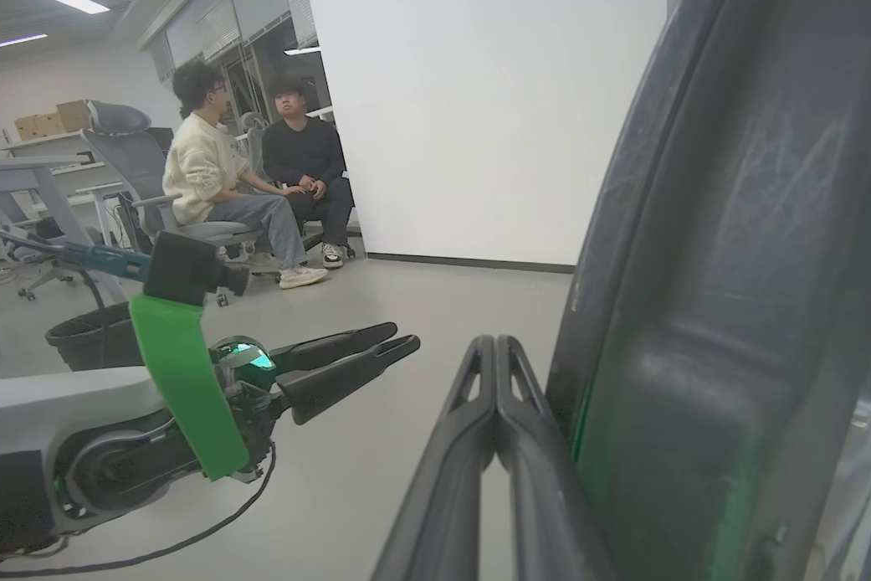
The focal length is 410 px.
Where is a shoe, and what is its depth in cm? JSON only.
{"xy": [299, 275], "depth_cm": 242.2}
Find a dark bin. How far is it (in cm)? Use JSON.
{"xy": [72, 336], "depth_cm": 104.1}
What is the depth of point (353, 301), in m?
2.103
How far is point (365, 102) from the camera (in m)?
2.317
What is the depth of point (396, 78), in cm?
212.6
